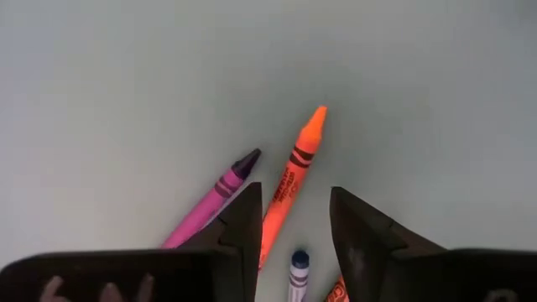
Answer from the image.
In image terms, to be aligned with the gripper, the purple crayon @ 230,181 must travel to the right.
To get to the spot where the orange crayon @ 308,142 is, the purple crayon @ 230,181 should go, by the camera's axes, 29 millimeters to the right, 15 millimeters up and 8 millimeters back.
